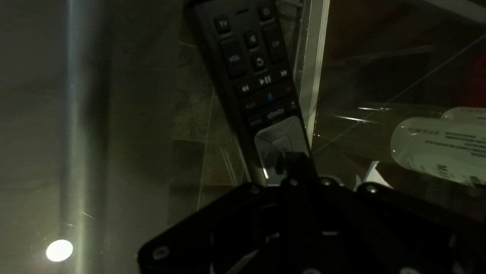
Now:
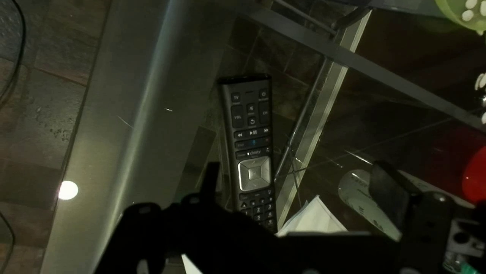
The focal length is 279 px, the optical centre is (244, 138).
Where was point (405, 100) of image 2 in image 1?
[440, 15]
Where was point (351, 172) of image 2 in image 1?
[400, 126]
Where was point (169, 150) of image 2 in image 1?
[135, 148]
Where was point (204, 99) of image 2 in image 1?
[173, 52]
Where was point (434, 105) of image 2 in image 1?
[473, 17]
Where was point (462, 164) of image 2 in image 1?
out of view
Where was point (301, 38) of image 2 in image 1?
out of view
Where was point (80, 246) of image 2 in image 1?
out of view
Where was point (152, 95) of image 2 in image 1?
[81, 58]
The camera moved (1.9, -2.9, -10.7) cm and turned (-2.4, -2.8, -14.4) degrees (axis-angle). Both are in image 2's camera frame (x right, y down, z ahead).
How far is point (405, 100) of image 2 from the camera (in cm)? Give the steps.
In image 1: (440, 15)
Lens distortion: small
Corrected for the turn = (440, 15) rotated by (2.4, 2.8, 14.4) degrees = (492, 54)
Shift in x = 492 - 405 = 87 px
Pixels from centre = 492 - 244 = 248 px
Depth = (focal length × move right - pixels from centre × move ahead) / shift = (279 × 1.9 - 248 × (-10.7)) / 87 = (530.1 - (-2653.6)) / 87 = 3183.7 / 87 = 36.6 cm
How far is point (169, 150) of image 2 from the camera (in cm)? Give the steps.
In image 1: (135, 148)
Lens distortion: small
Corrected for the turn = (135, 148) rotated by (2.4, 2.8, 14.4) degrees = (153, 111)
Shift in y = 111 - 150 = -39 px
Pixels from centre = 111 - 138 = -27 px
Depth = (focal length × move down - pixels from centre × move ahead) / shift = (279 × (-2.9) - (-27) × (-10.7)) / (-39) = (-809.1 - 288.9) / (-39) = -1098 / (-39) = 28.2 cm
